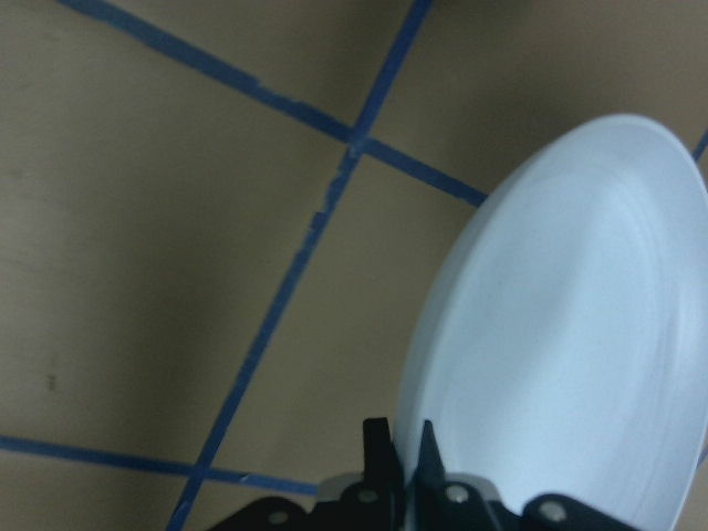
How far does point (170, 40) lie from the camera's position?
0.249 meters

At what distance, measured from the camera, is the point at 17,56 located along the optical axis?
233mm

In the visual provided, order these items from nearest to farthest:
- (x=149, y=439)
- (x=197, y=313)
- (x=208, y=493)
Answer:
(x=197, y=313) < (x=149, y=439) < (x=208, y=493)

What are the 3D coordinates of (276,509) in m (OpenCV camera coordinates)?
(-0.017, 0.050, 0.106)

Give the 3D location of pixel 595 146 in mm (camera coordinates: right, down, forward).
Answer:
(88, -45, 189)

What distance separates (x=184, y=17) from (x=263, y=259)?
0.133m

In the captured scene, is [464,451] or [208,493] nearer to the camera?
[464,451]

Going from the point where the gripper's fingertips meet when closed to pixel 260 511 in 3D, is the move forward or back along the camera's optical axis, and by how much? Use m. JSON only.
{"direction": "back", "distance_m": 0.054}

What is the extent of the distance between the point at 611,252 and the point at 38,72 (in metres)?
0.272

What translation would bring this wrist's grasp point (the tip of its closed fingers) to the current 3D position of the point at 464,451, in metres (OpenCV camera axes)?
(0.032, 0.020, 0.054)

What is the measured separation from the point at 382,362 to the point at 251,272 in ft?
0.379

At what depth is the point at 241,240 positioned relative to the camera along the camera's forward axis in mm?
296

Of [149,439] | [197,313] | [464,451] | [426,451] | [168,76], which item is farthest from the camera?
[149,439]

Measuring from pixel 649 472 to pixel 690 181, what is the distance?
13.9 cm

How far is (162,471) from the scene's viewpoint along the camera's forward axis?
33.7 centimetres

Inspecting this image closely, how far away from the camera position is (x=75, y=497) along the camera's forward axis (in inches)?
12.74

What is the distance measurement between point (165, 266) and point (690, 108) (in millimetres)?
367

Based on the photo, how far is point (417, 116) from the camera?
301 millimetres

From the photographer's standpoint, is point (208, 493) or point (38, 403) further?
point (208, 493)

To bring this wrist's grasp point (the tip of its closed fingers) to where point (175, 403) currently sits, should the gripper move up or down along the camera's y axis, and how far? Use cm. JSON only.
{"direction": "down", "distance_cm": 2.8}

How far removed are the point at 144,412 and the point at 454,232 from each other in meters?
0.226

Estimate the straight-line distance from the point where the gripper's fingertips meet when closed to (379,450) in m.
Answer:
0.025

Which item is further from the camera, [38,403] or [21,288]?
[38,403]

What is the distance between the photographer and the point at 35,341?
282 mm

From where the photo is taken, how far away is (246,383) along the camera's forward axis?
33.2 centimetres

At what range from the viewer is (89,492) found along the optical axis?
325 millimetres

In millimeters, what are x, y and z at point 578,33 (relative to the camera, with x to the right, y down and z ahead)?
(135, -143, 312)
